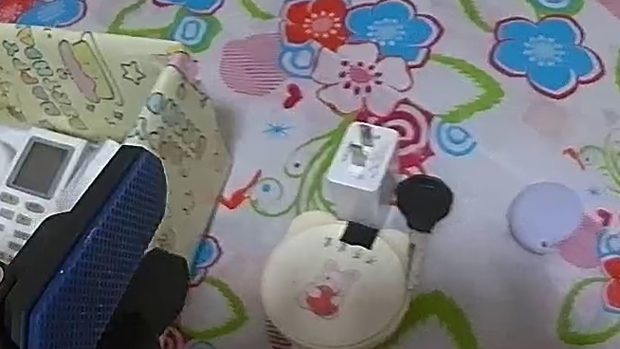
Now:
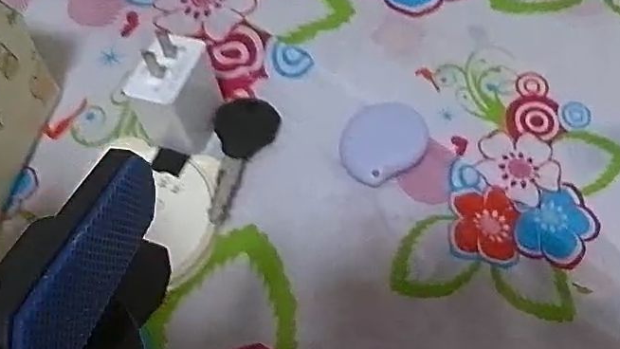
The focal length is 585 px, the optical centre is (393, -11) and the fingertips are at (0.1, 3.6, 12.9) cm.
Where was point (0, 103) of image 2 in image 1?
[194, 183]
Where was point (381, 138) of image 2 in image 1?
[544, 214]
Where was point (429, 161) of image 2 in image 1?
[583, 232]
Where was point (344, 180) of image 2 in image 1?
[515, 250]
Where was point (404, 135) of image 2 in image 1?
[562, 210]
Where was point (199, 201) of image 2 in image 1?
[393, 271]
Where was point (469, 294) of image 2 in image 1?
out of view
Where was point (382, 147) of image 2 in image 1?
[546, 221]
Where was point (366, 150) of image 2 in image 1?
[533, 224]
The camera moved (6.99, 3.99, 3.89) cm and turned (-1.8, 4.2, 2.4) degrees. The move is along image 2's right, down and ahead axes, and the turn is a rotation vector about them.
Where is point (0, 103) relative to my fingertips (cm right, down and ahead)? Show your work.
In image 1: (194, 183)
Lens distortion: too large to triangulate
Depth ≈ 22.8 cm
Right of the camera ≈ -18.6 cm
Down from the camera ≈ 5.4 cm
From the fingertips = (right, down, depth) − fingertips = (-18.6, 5.4, 22.8) − (0.1, 3.6, 12.9) = (-18.7, 1.8, 9.9) cm
Between the fingers? no
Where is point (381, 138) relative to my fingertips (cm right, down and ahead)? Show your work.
In image 1: (544, 214)
Lens distortion: too large to triangulate
Depth ≈ 26.1 cm
Right of the camera ≈ -0.5 cm
Down from the camera ≈ 6.8 cm
From the fingertips = (right, down, depth) − fingertips = (-0.5, 6.8, 26.1) − (0.1, 3.6, 12.9) = (-0.6, 3.2, 13.2) cm
Between the fingers? no
